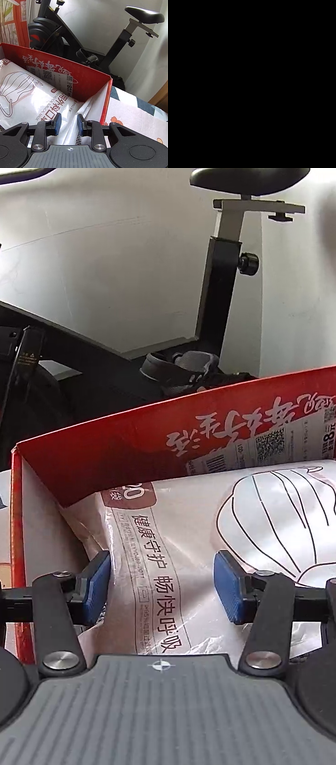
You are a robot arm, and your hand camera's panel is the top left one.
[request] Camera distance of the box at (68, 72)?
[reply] around 21.6 cm
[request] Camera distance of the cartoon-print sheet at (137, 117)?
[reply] around 30.4 cm
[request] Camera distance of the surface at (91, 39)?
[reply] around 93.6 cm
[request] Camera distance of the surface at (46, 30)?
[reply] around 67.1 cm
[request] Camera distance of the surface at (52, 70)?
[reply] around 22.4 cm
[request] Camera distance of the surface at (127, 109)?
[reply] around 31.9 cm
